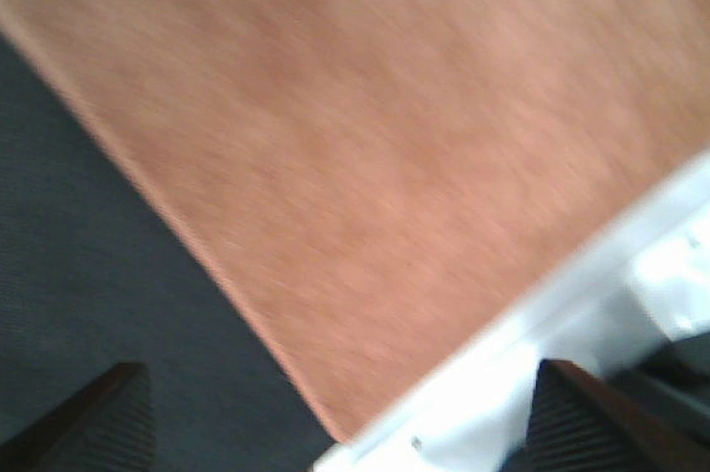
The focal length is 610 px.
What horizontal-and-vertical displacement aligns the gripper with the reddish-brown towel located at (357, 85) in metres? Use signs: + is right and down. [0.008, -0.046]
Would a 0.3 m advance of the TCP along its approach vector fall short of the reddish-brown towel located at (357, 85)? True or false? False
